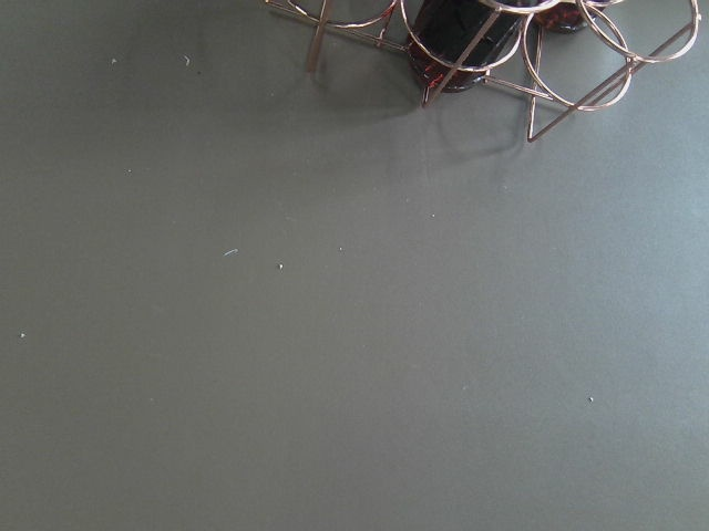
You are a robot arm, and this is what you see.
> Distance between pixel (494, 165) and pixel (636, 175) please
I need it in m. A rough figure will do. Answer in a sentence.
Measured point to point, pixel (494, 165) and pixel (636, 175) are 0.13 m apart.
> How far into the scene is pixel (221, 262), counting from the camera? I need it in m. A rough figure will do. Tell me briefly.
In camera coordinates, pixel (221, 262) has a depth of 0.33 m.
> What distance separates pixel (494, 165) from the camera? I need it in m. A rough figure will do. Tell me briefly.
The camera is separated from pixel (494, 165) by 0.40 m.
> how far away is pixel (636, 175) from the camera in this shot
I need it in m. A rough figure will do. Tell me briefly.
Measured from the camera, pixel (636, 175) is 0.43 m away.
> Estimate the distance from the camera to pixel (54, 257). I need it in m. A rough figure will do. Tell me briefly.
From the lens, pixel (54, 257) is about 0.31 m away.
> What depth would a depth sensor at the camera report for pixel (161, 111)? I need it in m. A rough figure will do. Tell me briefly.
The image puts pixel (161, 111) at a depth of 0.34 m.
